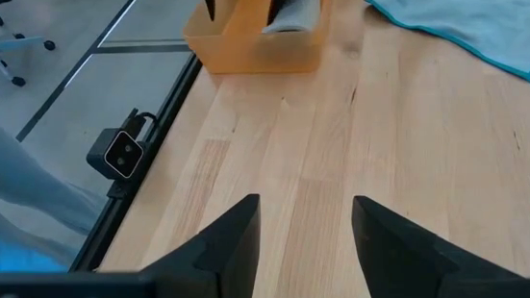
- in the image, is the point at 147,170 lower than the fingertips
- No.
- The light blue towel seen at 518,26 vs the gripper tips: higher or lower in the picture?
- The light blue towel seen at 518,26 is higher in the picture.
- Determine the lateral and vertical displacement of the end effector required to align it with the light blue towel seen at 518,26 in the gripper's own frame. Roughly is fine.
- You'd move 28cm to the right and 8cm up.
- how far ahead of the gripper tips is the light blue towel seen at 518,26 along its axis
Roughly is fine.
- 31cm or so.
